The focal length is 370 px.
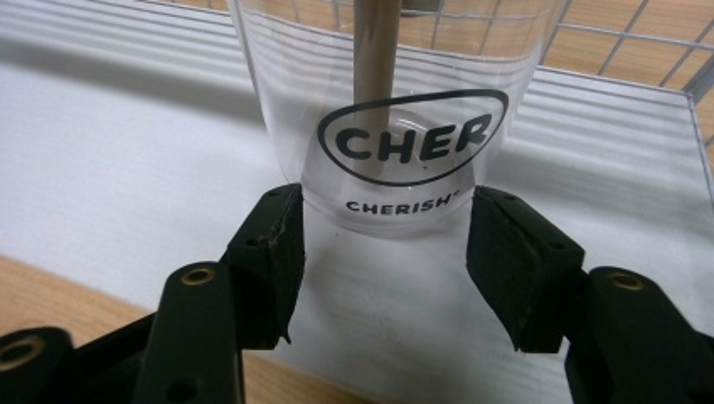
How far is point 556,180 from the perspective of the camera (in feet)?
0.43

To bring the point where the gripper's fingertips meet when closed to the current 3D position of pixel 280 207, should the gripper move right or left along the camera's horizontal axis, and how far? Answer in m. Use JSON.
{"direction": "left", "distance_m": 0.026}

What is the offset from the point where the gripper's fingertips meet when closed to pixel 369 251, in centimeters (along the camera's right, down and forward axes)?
(-0.5, 0.9, 0.2)

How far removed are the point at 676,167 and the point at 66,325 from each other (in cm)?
22.4

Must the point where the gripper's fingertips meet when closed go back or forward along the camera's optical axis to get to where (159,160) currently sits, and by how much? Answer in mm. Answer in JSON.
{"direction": "forward", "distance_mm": 30}

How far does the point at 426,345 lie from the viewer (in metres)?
0.10

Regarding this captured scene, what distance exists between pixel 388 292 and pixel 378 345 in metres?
0.02

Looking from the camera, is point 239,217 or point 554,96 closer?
point 239,217

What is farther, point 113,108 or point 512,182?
point 113,108

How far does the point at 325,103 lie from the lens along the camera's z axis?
0.249 ft

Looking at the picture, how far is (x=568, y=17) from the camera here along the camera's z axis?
216mm

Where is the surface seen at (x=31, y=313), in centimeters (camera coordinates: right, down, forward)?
(-11.3, 3.9, 12.6)

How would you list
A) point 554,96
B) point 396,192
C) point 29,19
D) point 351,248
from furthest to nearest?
1. point 29,19
2. point 554,96
3. point 351,248
4. point 396,192

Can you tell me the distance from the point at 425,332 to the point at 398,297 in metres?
0.01

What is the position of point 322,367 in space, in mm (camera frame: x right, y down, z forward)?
(-9, 45, 99)

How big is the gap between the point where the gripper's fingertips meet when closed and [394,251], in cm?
0.9

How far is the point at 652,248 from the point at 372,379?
3.84 inches

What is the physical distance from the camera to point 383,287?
0.11 m

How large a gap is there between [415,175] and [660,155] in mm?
114

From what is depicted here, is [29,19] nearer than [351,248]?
No

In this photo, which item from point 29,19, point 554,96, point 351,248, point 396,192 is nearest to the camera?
point 396,192

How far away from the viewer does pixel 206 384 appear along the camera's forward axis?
0.146 ft

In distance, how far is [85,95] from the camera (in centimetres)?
16.6

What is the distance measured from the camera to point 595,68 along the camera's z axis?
0.19 m

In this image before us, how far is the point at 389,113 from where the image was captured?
72 millimetres

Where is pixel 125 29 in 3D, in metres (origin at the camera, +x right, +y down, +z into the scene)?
(-0.124, -0.093, 0.195)

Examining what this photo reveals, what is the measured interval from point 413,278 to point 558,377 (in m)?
0.04
